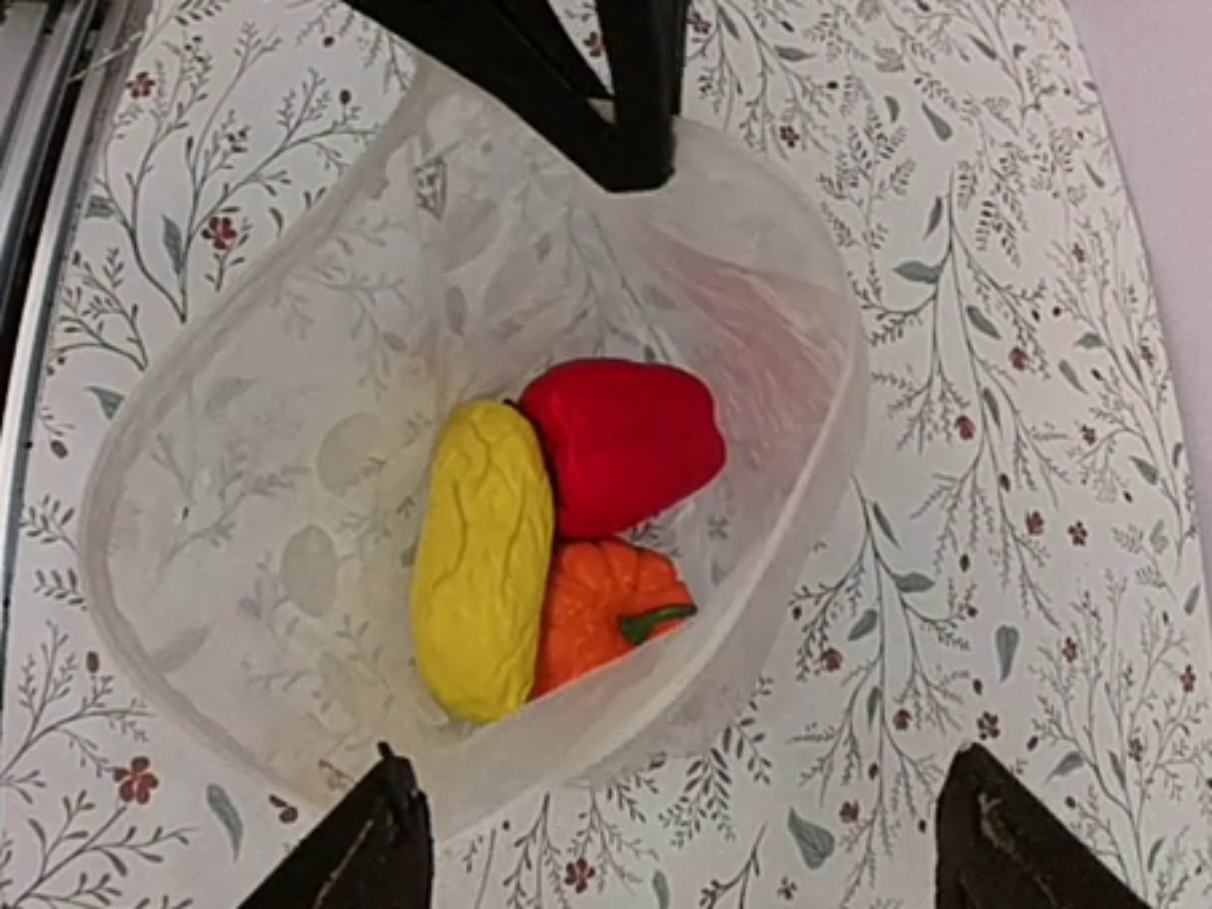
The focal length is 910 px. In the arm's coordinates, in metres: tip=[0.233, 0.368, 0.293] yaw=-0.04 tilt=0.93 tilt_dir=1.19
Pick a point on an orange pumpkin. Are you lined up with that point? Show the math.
Orange pumpkin: pixel (615, 596)
Spot straight below the gripper: (390, 726)
Offset right in the image ≈ 0.078 m
Offset up in the image ≈ 0.054 m
Image right, in the arm's axes = (cos(yaw), sin(yaw)) = (cos(-0.04), sin(-0.04)) = (0.999, -0.040)
Image up, in the arm's axes = (-sin(yaw), cos(yaw)) = (0.040, 0.999)
Move = offset right × image right + offset up × image up = 0.078 × (0.999, -0.040) + 0.054 × (0.040, 0.999) = (0.080, 0.051) m
Goal = tip + move = (0.233, 0.368) + (0.080, 0.051) = (0.313, 0.419) m
Length of the move = √(0.080² + 0.051²) = 0.095 m
Lined up (within 0.02 m)? 0.095 ≥ 0.02, so no
